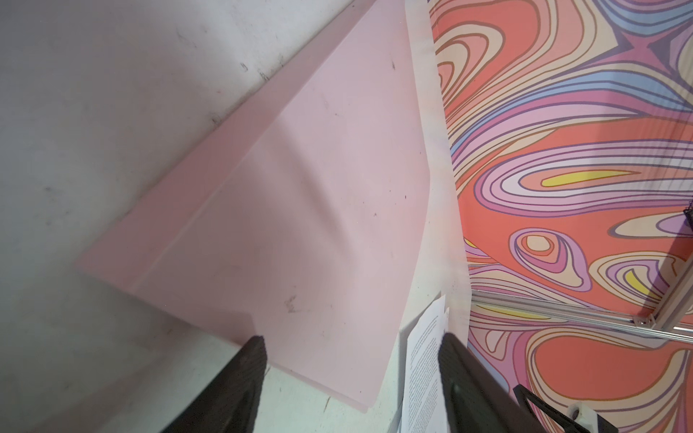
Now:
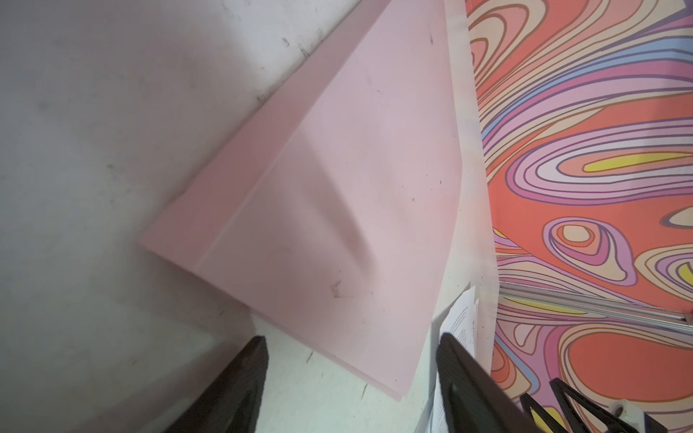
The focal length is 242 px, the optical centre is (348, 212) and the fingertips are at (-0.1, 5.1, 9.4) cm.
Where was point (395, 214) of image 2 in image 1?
[356, 228]
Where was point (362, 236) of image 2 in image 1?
[322, 251]
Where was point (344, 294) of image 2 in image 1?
[299, 309]
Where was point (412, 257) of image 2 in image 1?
[375, 269]
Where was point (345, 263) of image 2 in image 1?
[301, 278]
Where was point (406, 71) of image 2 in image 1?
[367, 94]
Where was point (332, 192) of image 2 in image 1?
[286, 210]
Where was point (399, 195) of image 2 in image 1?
[359, 210]
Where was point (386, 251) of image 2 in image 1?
[346, 264]
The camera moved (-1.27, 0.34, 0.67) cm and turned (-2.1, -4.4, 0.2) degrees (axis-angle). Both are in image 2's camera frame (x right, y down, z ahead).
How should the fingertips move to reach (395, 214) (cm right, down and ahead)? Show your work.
Match in image 1: (356, 228)
Lens distortion: small
Corrected for the turn = (356, 228) rotated by (2.1, 4.4, -0.2) degrees = (375, 219)
Parallax in x = 375 - 395 = -20 px
Pixels from centre = 375 - 348 = 27 px
Depth = (focal length * move right - pixels from centre * move ahead) / parallax = (242 * (-1.27) - 27 * 0.67) / (-20) = (-307.34 - 18.09) / (-20) = -325.43 / (-20) = 16.3 cm
Right of the camera = (x - centre x) * depth / focal length = (395 - 348) * 16.3 / 242 = 3.2 cm
Down from the camera = (y - centre y) * depth / focal length = (214 - 212) * 16.3 / 242 = 0.1 cm
From the fingertips = (right, down, depth) - fingertips = (3.2, 0.1, 16.3) - (-0.1, 5.1, 9.4) = (3.3, -5.0, 6.9) cm
Between the fingers? no
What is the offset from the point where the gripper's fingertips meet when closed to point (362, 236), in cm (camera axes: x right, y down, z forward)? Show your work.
Match in image 1: (322, 251)
Lens distortion: small
Corrected for the turn = (322, 251) rotated by (2.1, 4.4, -0.2) degrees = (341, 242)
Parallax in x = 341 - 362 = -21 px
Pixels from centre = 341 - 348 = -7 px
Depth = (focal length * move right - pixels from centre * move ahead) / parallax = (242 * (-1.27) - (-7) * 0.67) / (-21) = (-307.34 - (-4.69)) / (-21) = -302.65 / (-21) = 14.4 cm
Right of the camera = (x - centre x) * depth / focal length = (362 - 348) * 14.4 / 242 = 0.8 cm
Down from the camera = (y - centre y) * depth / focal length = (236 - 212) * 14.4 / 242 = 1.4 cm
From the fingertips = (right, down, depth) - fingertips = (0.8, 1.4, 14.4) - (-0.1, 5.1, 9.4) = (0.9, -3.7, 5.0) cm
Between the fingers? no
